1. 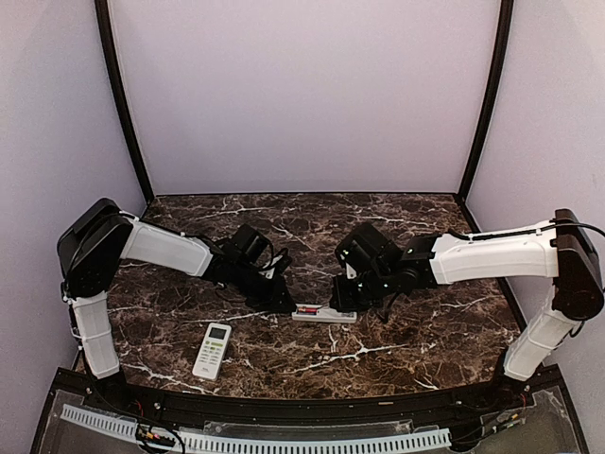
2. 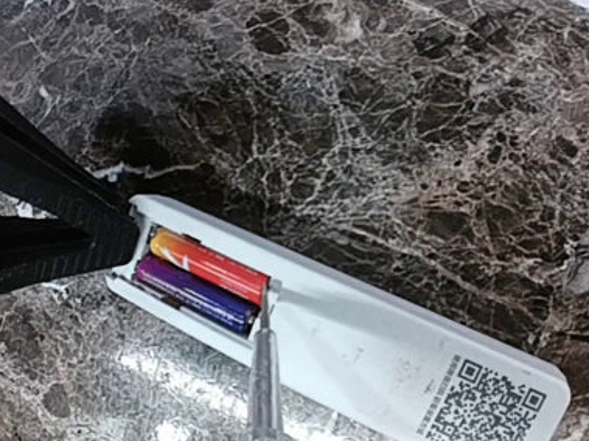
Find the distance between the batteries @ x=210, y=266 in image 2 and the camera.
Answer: I'd say 161 millimetres.
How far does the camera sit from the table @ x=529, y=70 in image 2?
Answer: About 150 millimetres from the camera.
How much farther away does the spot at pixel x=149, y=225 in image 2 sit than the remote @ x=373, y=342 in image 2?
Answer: Approximately 29 millimetres.
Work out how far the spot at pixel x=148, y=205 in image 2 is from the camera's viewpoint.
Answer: The depth is 169 millimetres.
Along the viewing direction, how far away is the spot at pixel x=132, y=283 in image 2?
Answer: 172 millimetres.
